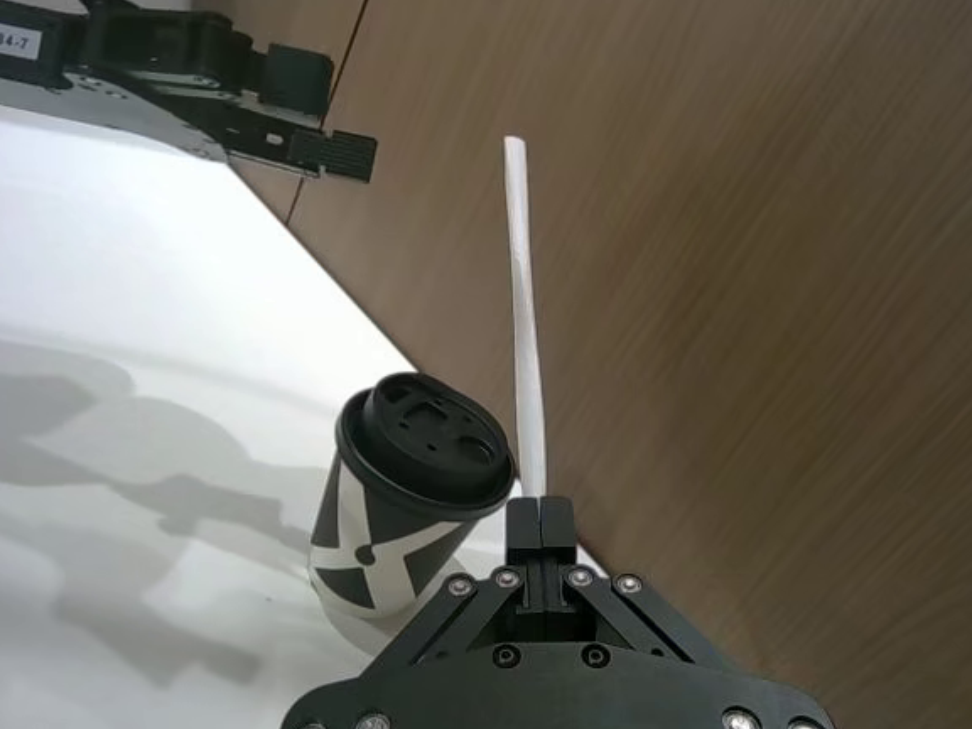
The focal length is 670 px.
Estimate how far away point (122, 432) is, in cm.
37.0
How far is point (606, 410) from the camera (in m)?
0.46
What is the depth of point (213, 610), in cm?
30.5
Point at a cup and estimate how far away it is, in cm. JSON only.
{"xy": [422, 466], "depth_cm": 28.8}
